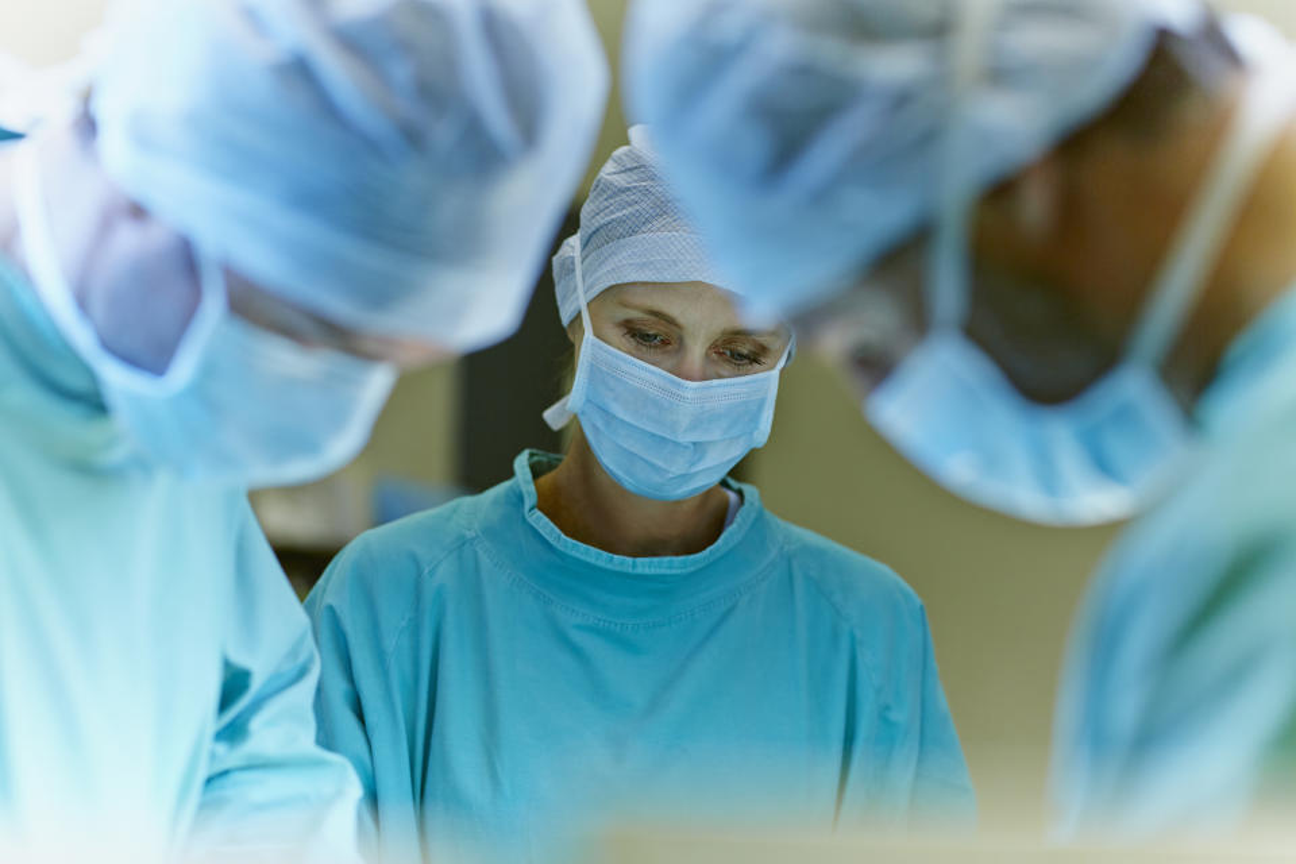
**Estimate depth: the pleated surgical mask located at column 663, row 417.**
Approx. 140 centimetres.

